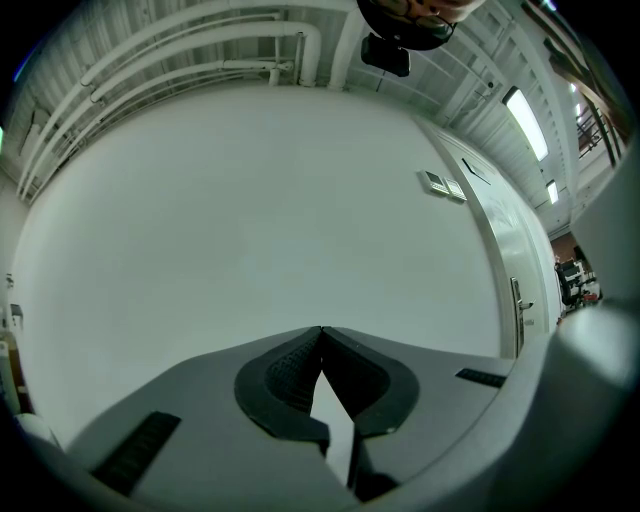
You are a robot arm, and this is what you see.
**Question:** Guess how far pixel (440, 316) is from the lens.
**Answer:** Around 0.252 m.

**Question:** Depth order question: does pixel (198, 307) come after pixel (354, 204) going away from the camera?
**Answer:** Nope.

**Question:** what depth is pixel (435, 154) at
**Answer:** Around 0.515 m.

**Question:** Pixel (236, 184) and pixel (416, 205): how much farther off is the second one?
**Answer:** Around 0.066 m.

**Question:** How far away from the viewer does pixel (425, 230) sit?
**Answer:** Around 0.321 m.

